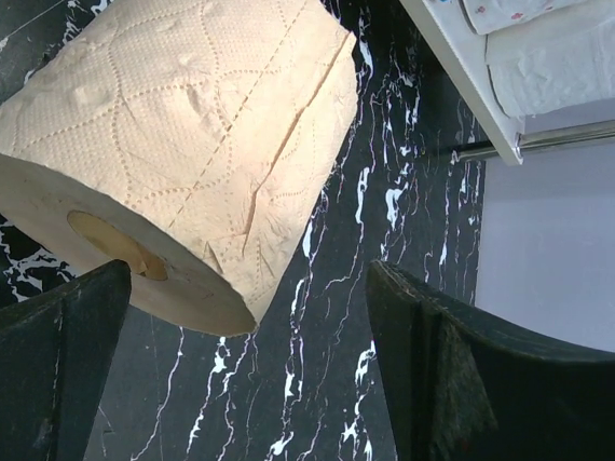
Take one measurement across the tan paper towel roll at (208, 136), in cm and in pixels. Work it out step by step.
True size ~ 9.0 cm
Opposite edges: (69, 44), (312, 206)
Apparent size = sqrt((312 - 69)**2 + (206 - 44)**2) = 292 px
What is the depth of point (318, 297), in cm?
31.5
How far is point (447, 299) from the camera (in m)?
0.103
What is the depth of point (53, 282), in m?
0.183
